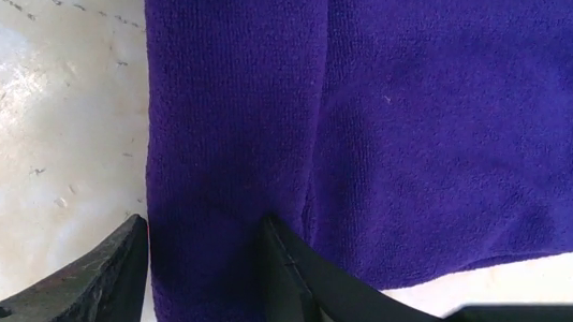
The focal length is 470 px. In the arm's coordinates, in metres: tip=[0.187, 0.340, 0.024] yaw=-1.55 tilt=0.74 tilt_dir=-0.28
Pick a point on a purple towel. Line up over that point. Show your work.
Purple towel: at (415, 100)
Going straight down, the gripper lands at: (205, 223)
Error right in the image ~ 0.074 m
Error up in the image ~ 0.039 m
Image right, in the arm's axes = (cos(yaw), sin(yaw)) = (cos(-1.55), sin(-1.55)) = (0.021, -1.000)
Image up, in the arm's axes = (-sin(yaw), cos(yaw)) = (1.000, 0.021)
Move = error right * image right + error up * image up = 0.074 * (0.021, -1.000) + 0.039 * (1.000, 0.021) = (0.041, -0.073) m
New position = tip + move = (0.187, 0.340) + (0.041, -0.073) = (0.228, 0.267) m
Length of the move = sqrt(0.041**2 + (-0.073)**2) = 0.084 m
Lined up before moving (within 0.02 m)? 0.084 >= 0.02, so no
